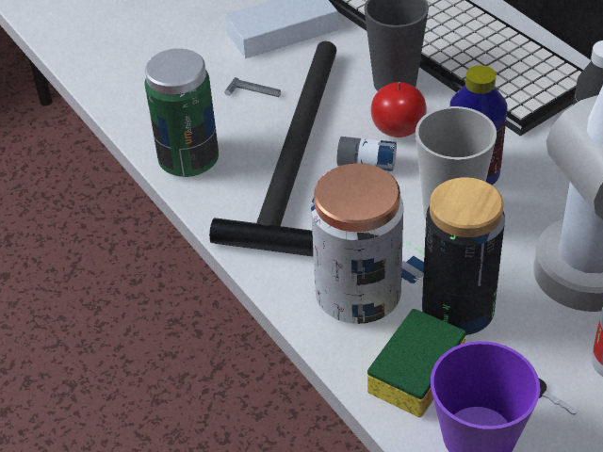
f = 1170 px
The distance between the camera and the hex key @ (252, 88) comes out to 138.8 cm.
The distance between the camera and the cup @ (395, 41) comes out to 130.6 cm.
The distance between the camera and the jar @ (181, 112) comes out to 121.9 cm.
The distance between the camera and the surface at (419, 312) comes out to 109.8 cm.
The distance between the camera and the surface at (395, 202) comes out to 104.8 cm.
The distance between the camera and the surface at (353, 288) comes out to 109.2 cm.
The surface at (242, 230) has a depth from the camera of 119.6 cm.
